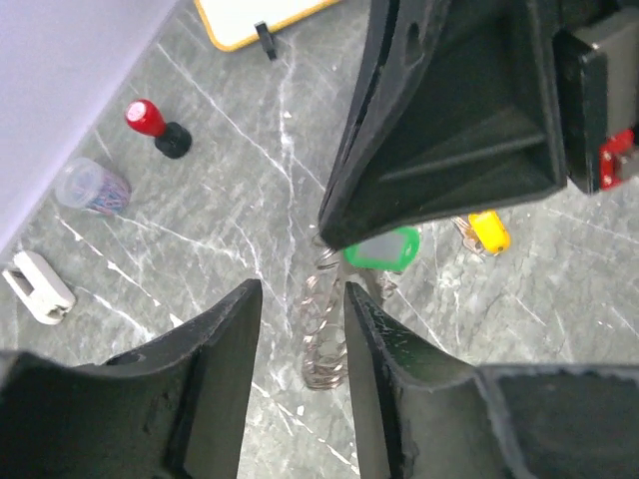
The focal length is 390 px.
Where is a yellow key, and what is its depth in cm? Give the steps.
Location: (486, 225)
Opposite edges: (479, 237), (503, 223)
Size in pixels = √((503 - 479)² + (237 - 223)²) = 28 px
Physical size ≈ 2.3 cm
Depth = focal length · physical size / size in pixels = 390 · 2.3 / 28 = 32.0 cm
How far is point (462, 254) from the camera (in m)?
0.355
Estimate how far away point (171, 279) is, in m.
0.437
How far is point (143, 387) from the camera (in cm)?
5.5
